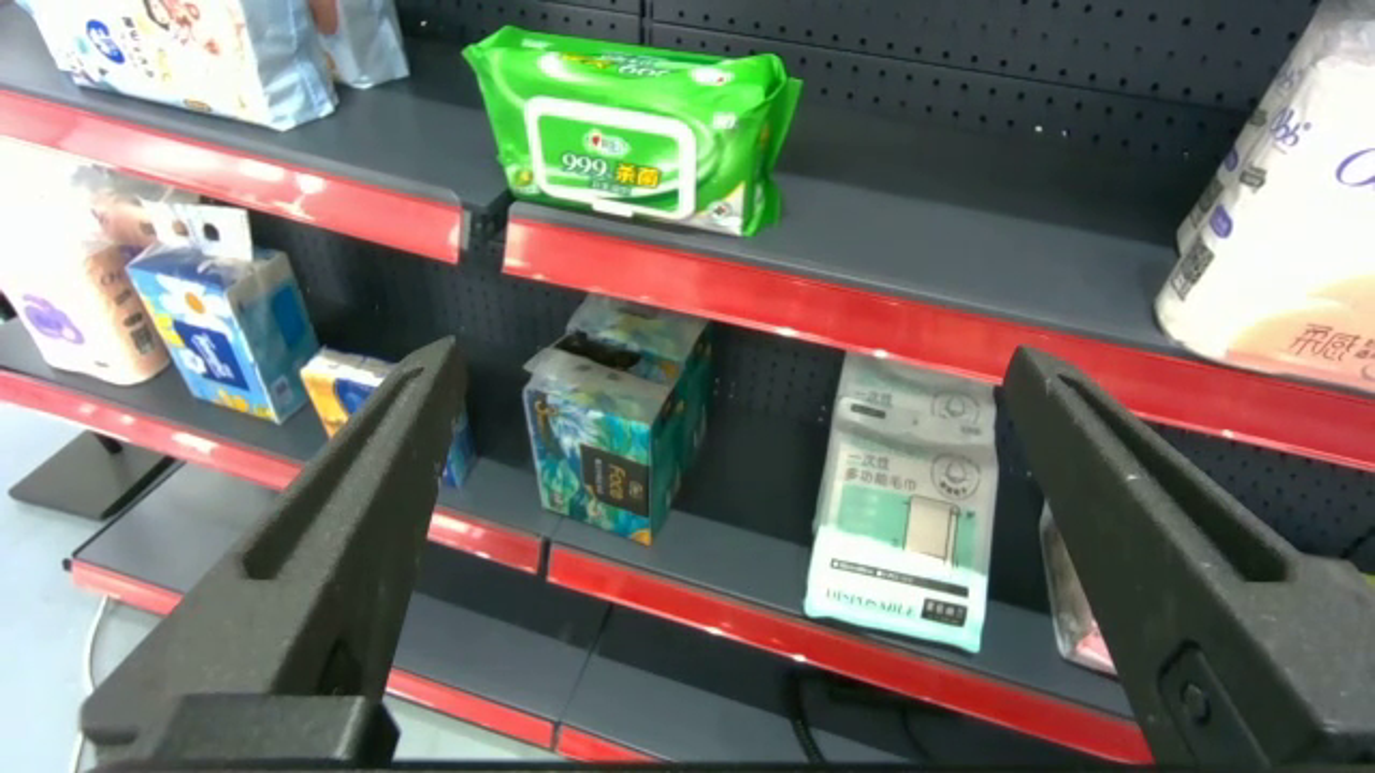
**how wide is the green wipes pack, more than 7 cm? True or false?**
true

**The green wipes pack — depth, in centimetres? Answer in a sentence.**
The camera is separated from the green wipes pack by 42.4 cm.

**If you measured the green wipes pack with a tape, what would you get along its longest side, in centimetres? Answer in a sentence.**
The longest side of the green wipes pack is approximately 18.9 cm.

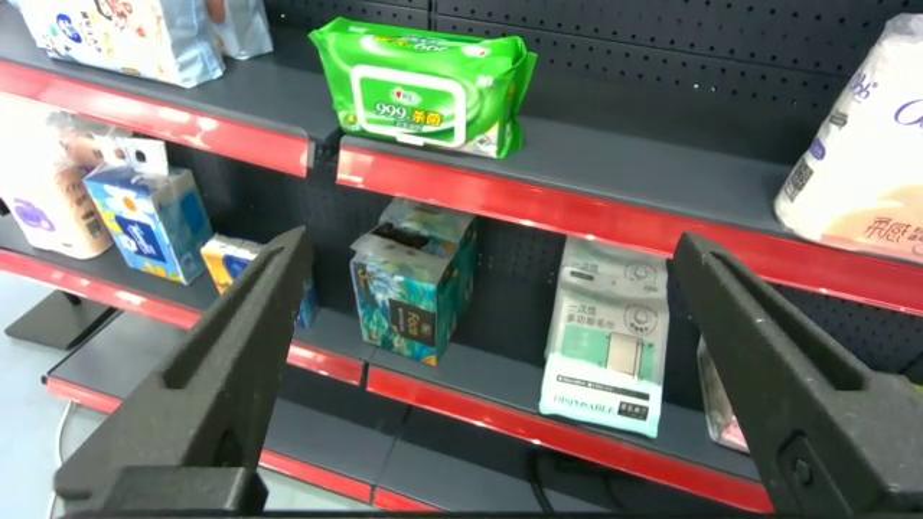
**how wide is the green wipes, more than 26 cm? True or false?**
false

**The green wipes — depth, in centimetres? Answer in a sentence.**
The camera is separated from the green wipes by 42.4 cm.

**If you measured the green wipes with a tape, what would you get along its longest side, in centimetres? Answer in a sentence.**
The longest side of the green wipes is approximately 18.9 cm.

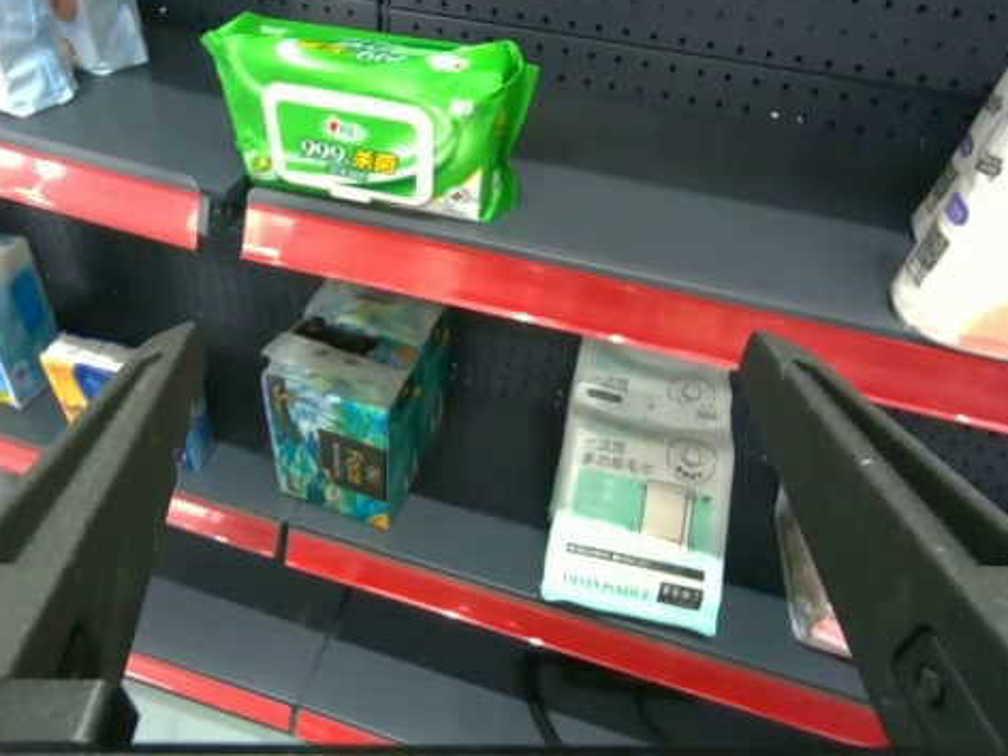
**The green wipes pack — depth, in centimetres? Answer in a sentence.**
The camera is separated from the green wipes pack by 42.3 cm.

